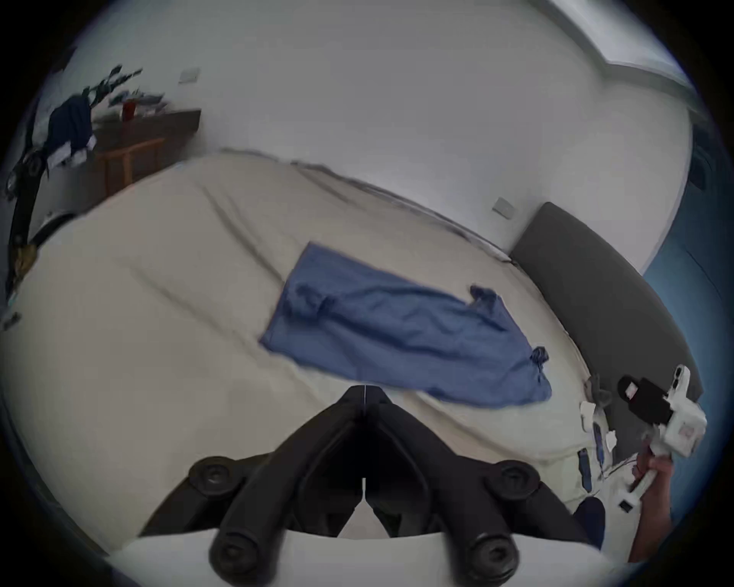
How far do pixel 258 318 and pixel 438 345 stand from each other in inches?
11.48

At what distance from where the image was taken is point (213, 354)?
21.8cm

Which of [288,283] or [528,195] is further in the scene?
[528,195]

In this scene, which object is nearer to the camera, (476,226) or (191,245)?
(191,245)

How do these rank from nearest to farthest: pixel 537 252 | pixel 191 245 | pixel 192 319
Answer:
pixel 192 319
pixel 191 245
pixel 537 252

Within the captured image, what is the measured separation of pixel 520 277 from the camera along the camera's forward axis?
0.904 m

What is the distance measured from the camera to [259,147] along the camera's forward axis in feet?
3.087

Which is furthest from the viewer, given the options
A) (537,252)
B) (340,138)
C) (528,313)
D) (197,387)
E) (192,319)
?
(537,252)

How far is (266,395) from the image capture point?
0.212 meters

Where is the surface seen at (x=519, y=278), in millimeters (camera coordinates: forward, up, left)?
(886, 80, -735)

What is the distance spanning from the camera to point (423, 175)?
3.532 ft

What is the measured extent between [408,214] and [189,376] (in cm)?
90.8

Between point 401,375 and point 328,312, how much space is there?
0.144 metres

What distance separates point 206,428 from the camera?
0.156 meters

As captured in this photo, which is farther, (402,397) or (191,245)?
(191,245)

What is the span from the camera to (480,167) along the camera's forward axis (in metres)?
1.008

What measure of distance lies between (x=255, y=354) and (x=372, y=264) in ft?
1.051

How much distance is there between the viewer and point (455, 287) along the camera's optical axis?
0.556 m

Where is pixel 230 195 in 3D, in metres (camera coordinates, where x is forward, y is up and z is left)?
(0.513, 0.289, 0.401)

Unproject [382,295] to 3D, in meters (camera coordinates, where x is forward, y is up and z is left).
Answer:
(0.403, -0.003, -0.027)

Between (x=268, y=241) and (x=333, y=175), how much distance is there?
29.87 inches

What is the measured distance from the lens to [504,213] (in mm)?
1190

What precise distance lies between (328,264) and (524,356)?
49.9 cm
